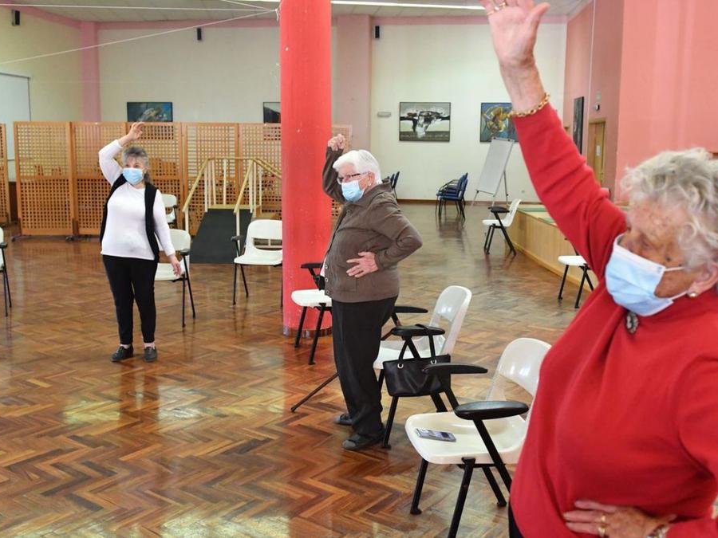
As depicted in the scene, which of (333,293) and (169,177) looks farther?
(169,177)

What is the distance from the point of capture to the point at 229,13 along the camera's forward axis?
18.2 metres

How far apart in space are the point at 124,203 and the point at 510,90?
4.30 meters

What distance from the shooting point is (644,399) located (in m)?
1.25

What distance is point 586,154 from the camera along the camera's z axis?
610 inches

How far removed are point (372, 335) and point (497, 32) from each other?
260cm

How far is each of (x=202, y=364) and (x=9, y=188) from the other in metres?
11.3

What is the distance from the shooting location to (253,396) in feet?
15.9

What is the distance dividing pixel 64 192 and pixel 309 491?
11050 mm

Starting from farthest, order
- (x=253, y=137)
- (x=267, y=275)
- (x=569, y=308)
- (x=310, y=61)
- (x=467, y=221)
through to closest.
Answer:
(x=467, y=221) → (x=253, y=137) → (x=267, y=275) → (x=569, y=308) → (x=310, y=61)

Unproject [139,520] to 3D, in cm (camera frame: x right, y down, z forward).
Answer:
(-94, 107, 323)

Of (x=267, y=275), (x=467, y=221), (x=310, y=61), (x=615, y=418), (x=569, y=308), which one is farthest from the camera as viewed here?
(x=467, y=221)

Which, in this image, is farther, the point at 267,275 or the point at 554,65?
the point at 554,65

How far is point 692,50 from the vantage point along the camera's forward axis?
12602 mm

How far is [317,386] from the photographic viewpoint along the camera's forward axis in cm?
508

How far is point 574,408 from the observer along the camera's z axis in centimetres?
135

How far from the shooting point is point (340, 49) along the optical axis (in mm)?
18568

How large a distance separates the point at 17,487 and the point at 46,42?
16912 mm

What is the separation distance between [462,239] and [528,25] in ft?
37.1

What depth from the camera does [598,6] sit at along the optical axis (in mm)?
14422

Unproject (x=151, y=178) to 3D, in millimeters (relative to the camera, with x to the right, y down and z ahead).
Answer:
(-3476, -1530, 12739)

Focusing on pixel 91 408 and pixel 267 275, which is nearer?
pixel 91 408

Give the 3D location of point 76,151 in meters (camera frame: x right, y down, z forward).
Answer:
(-4.82, -2.00, 12.99)
